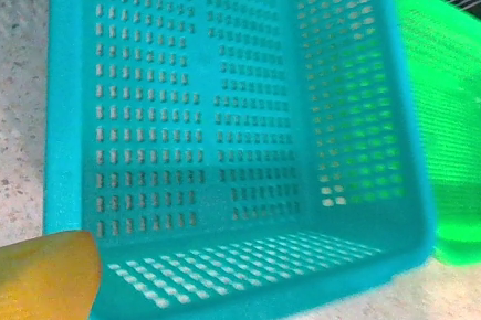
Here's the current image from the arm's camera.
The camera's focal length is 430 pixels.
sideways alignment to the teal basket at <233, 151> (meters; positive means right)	-0.062
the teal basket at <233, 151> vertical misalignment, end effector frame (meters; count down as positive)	0.122
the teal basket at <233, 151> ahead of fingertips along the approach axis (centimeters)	22.0
